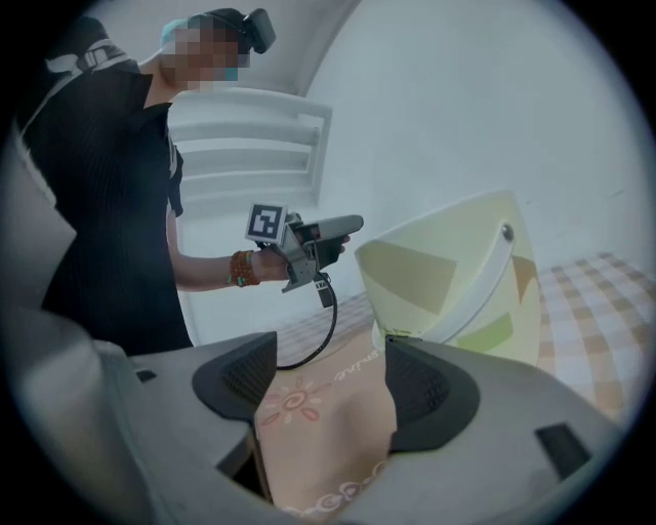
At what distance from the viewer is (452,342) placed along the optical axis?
3.00 inches

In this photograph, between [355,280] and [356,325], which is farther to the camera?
[355,280]

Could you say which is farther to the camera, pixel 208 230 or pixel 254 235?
pixel 208 230

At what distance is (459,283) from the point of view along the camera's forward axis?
0.073 metres

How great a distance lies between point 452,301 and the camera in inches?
2.97

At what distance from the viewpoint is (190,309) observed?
684 mm

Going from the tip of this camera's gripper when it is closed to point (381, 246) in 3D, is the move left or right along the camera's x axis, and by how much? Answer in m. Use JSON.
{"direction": "right", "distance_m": 0.045}

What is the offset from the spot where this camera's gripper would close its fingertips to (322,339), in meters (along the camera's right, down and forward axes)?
(-0.013, 0.176, 0.304)

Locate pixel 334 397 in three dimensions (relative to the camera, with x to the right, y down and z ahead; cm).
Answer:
(0.7, 19.8, 17.8)

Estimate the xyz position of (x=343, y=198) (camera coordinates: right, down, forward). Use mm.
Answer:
(84, -359, 866)

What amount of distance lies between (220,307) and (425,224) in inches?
40.12

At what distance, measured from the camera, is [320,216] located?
3.782 ft

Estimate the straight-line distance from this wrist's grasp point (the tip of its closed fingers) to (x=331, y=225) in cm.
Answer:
17.8

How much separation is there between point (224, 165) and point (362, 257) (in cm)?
130.3

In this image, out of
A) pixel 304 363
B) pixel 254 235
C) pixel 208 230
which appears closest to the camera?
pixel 254 235

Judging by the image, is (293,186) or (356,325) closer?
(356,325)

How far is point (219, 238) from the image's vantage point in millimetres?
850

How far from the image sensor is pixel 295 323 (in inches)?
26.47

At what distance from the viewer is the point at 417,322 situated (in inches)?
3.68

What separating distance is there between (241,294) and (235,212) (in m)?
0.540

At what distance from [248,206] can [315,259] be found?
946 mm

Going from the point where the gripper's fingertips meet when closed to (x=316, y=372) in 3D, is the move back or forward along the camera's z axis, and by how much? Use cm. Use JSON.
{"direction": "forward", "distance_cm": 14.9}

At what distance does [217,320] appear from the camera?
74.7cm

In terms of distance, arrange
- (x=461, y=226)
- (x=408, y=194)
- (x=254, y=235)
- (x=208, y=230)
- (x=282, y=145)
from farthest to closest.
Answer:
(x=282, y=145) → (x=208, y=230) → (x=408, y=194) → (x=254, y=235) → (x=461, y=226)

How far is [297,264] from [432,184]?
0.517 metres

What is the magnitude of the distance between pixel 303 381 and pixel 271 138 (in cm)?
125.0

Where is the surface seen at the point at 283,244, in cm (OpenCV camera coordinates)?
(-7.2, -2.4, 23.4)
